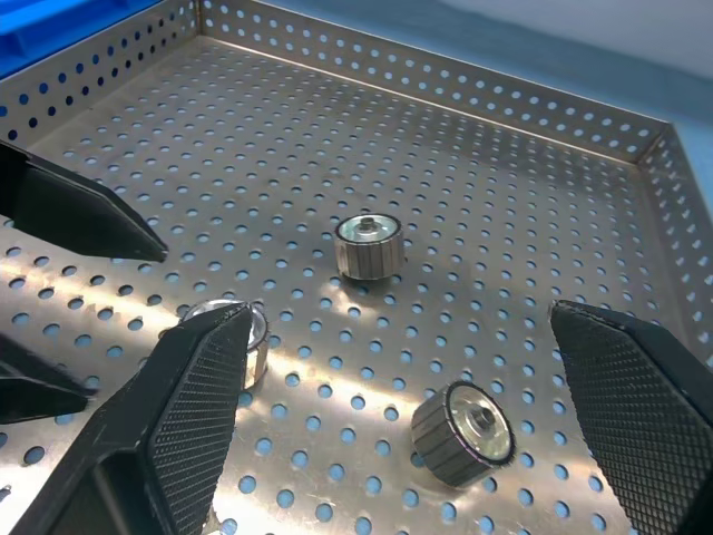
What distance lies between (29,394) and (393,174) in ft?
0.862

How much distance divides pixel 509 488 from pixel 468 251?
145mm

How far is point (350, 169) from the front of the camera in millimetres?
322

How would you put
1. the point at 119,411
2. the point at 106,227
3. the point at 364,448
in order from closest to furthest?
the point at 119,411 → the point at 106,227 → the point at 364,448

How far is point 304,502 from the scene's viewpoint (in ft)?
0.564

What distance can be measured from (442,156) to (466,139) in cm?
4.0

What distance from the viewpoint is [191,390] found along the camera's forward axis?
69 millimetres

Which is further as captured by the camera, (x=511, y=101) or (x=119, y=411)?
(x=511, y=101)

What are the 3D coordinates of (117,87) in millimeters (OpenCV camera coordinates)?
(-180, -139, 334)

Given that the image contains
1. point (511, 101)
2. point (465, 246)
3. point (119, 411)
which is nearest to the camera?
point (119, 411)

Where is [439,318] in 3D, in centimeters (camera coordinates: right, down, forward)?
(4.9, 2.8, 24.7)

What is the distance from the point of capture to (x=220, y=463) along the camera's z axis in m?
0.081

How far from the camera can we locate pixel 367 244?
0.228 meters

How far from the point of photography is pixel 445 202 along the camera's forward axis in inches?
12.49

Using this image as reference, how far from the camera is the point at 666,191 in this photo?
13.34 inches

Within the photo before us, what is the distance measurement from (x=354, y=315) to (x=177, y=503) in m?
0.177

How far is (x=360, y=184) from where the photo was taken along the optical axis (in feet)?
1.030

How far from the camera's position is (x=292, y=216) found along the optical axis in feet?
0.922

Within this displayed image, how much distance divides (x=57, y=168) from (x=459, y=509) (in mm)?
196

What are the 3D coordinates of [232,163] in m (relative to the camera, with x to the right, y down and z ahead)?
(-0.083, -0.073, 0.305)

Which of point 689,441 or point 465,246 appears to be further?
point 465,246

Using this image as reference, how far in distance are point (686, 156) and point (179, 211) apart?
0.368 metres

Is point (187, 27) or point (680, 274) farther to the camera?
point (187, 27)
